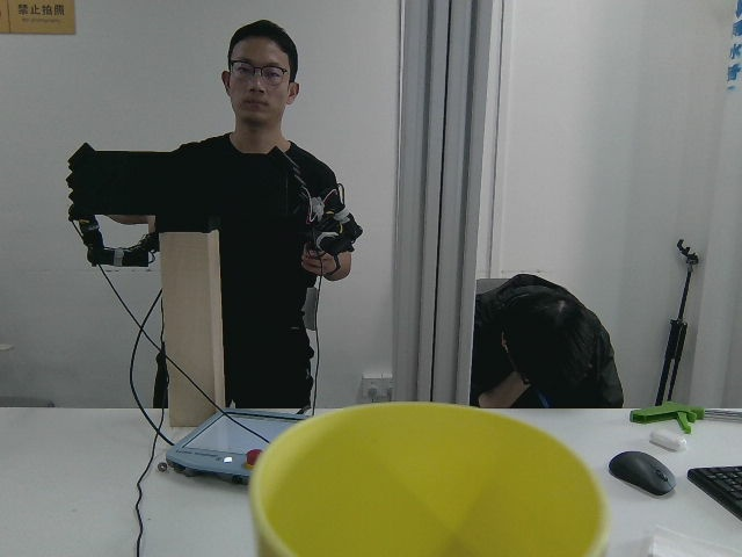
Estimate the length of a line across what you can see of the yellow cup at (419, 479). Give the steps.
Physical size ≈ 6.9 cm
Opposite edges: (252, 479), (595, 479)
Size in pixels = 595 − 252 = 343 px
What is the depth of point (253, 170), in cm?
102.1
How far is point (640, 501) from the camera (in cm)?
85.4
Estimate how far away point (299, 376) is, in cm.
148.2
